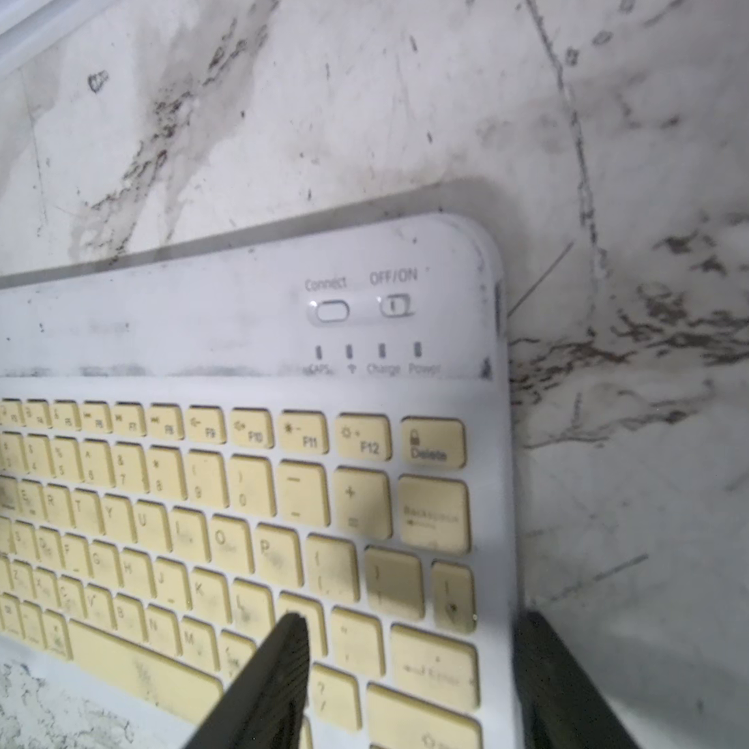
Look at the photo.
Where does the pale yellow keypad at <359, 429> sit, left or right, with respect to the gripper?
left
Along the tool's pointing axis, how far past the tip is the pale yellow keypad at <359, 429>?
approximately 0.9 inches
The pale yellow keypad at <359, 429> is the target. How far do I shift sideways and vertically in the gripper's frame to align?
left: 0.5 inches / up: 1.4 inches
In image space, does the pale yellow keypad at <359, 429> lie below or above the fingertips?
above
